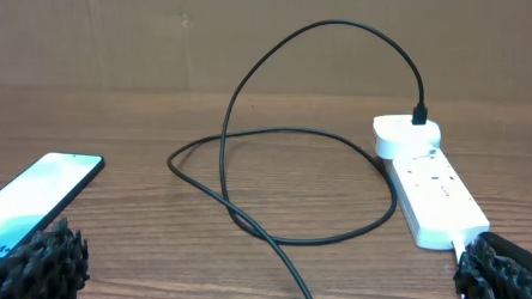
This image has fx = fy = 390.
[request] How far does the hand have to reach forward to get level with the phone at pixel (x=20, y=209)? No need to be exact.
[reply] About 22 cm
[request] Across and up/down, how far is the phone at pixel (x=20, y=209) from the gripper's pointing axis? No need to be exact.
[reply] Left 25 cm, down 17 cm
